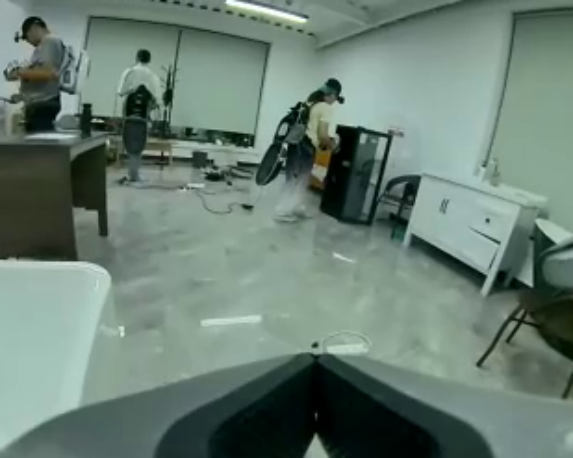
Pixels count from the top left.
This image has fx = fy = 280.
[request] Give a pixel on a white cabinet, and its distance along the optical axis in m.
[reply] (x=475, y=227), 1.9 meters
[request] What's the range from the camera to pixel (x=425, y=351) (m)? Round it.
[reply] Roughly 1.2 meters.
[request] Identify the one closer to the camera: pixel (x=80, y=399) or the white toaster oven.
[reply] I don't see any white toaster oven in this image.
